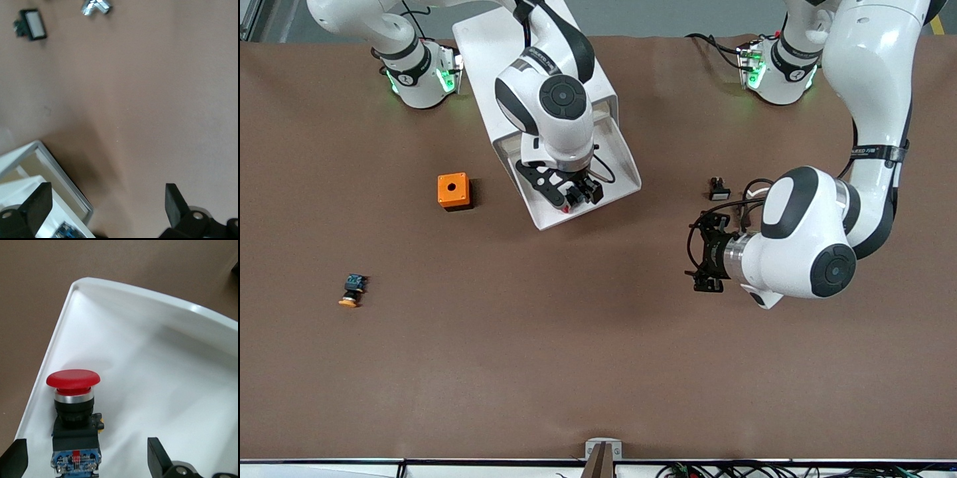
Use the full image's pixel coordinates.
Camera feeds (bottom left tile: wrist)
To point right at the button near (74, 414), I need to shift 0.3 in left and 1.1 in up.
